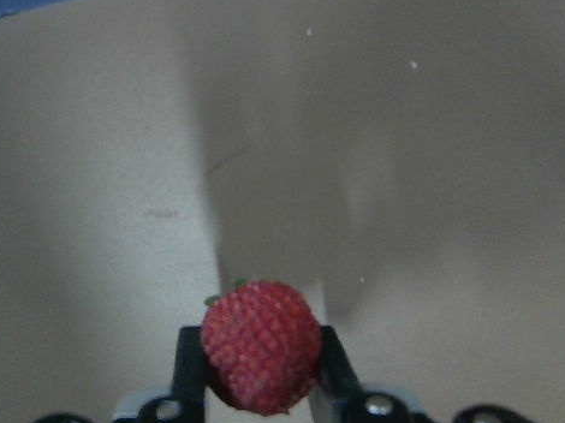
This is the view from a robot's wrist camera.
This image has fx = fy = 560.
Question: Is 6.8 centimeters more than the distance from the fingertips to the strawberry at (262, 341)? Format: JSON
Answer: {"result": true}

